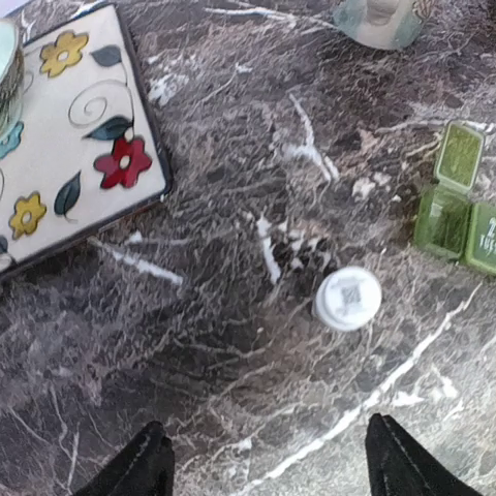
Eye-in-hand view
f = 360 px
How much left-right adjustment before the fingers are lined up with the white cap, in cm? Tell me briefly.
Something like 3.4 centimetres right.

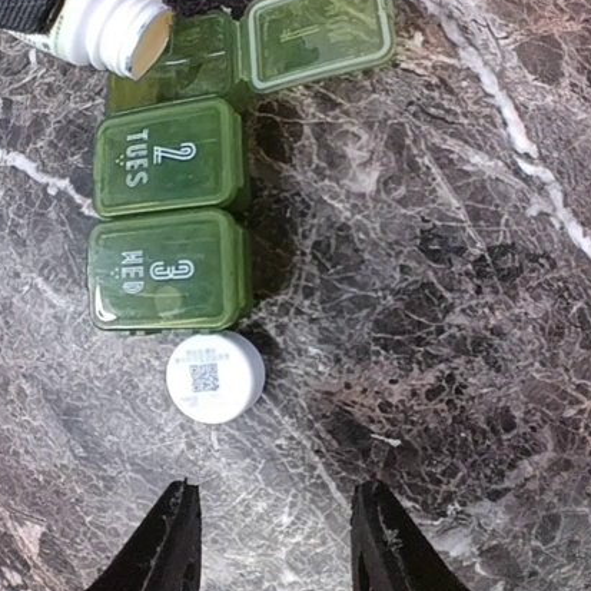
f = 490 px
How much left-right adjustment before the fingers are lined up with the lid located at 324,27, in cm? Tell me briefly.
Something like 1.2 centimetres right.

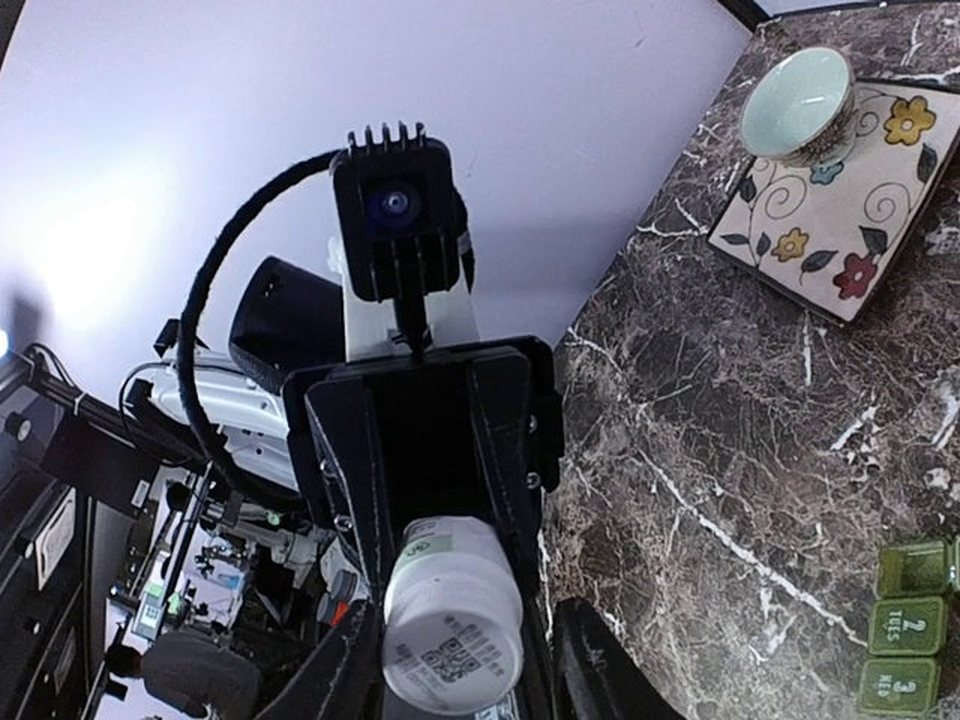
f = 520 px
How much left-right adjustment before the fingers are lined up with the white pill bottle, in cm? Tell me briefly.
Something like 0.3 centimetres left.

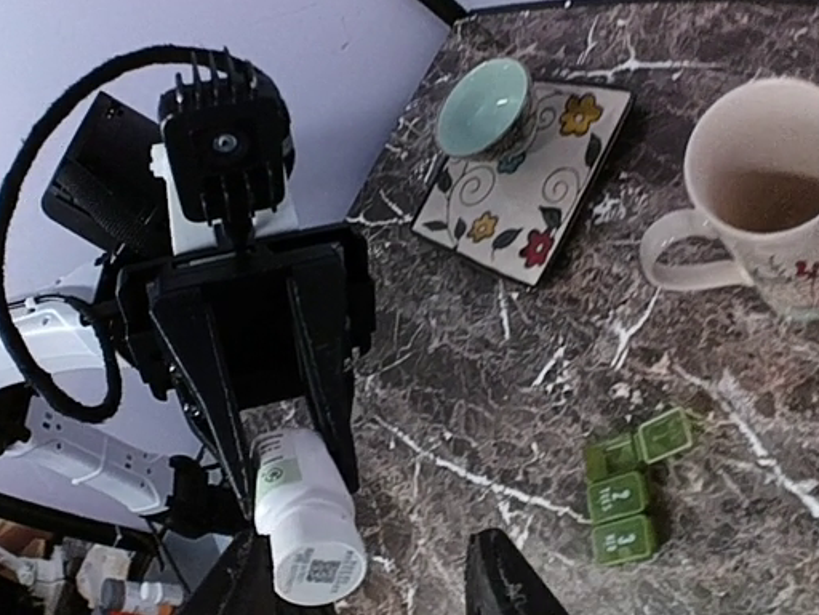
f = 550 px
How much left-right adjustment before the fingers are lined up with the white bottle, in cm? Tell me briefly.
Something like 1.8 centimetres left.

